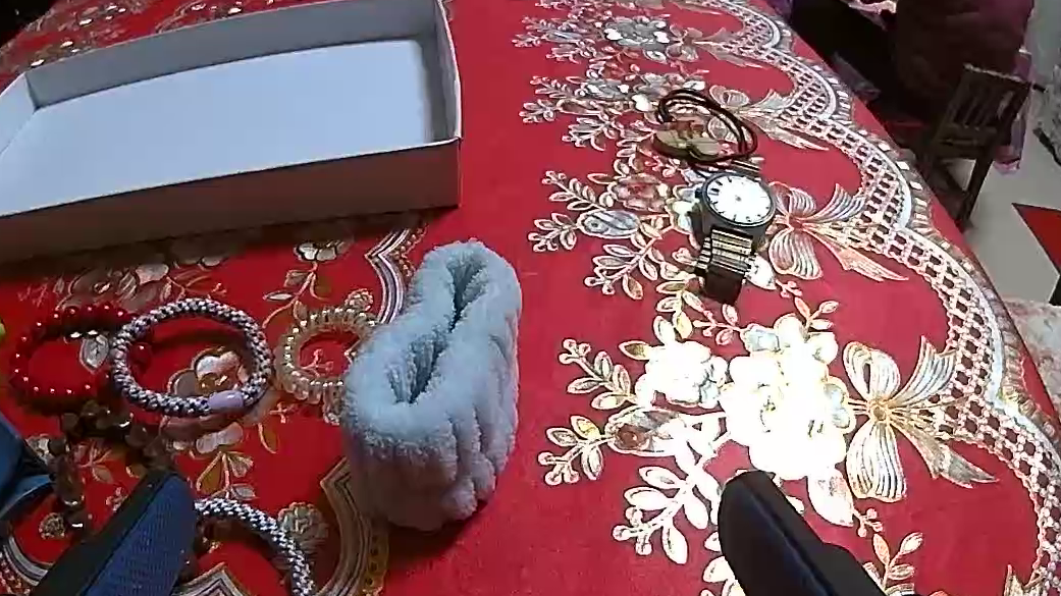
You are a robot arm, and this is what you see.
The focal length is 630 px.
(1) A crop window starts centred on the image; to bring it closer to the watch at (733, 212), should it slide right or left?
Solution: right
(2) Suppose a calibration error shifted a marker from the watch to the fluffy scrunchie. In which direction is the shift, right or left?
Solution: left
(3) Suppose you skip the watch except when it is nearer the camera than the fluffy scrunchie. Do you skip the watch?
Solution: yes
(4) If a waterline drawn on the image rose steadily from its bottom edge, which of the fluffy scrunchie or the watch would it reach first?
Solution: the fluffy scrunchie
